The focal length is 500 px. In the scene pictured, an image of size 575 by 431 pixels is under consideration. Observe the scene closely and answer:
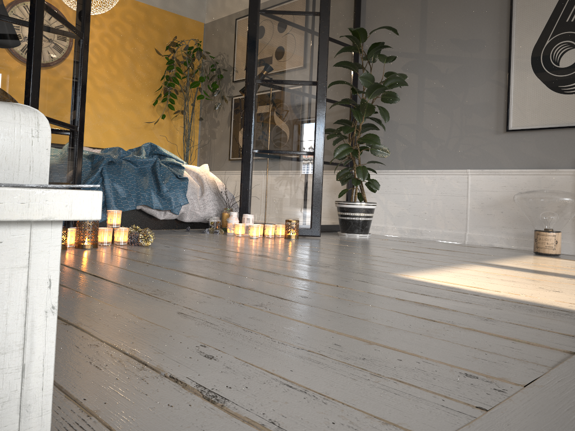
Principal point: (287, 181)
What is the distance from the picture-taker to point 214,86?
599 centimetres

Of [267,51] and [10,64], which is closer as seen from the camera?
[10,64]

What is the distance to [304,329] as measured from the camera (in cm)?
122

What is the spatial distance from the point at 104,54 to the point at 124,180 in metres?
2.80

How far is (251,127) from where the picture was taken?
3.89m

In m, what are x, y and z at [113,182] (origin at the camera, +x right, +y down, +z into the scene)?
(-1.25, 0.01, 3.56)

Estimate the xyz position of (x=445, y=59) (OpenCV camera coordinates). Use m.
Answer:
(1.34, -1.04, 4.23)

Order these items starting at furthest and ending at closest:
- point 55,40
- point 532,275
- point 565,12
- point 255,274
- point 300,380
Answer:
1. point 565,12
2. point 55,40
3. point 532,275
4. point 255,274
5. point 300,380

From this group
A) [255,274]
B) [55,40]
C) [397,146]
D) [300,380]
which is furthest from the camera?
[397,146]

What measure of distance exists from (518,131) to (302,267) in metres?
2.38

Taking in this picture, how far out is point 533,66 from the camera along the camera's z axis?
3.69 m

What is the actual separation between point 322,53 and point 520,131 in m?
1.62

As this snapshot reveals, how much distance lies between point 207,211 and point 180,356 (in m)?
3.10

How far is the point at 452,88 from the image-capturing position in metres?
4.17

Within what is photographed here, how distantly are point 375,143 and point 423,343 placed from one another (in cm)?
279

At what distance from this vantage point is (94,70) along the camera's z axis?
5.74 metres

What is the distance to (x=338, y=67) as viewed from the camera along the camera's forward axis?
15.4 ft

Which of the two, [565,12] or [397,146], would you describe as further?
[397,146]

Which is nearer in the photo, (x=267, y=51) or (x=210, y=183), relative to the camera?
(x=267, y=51)

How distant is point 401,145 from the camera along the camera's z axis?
4.50m

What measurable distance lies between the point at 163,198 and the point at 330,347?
2.96 meters

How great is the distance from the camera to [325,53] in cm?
390

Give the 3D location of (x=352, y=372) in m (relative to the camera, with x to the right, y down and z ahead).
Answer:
(0.12, 0.36, 0.93)
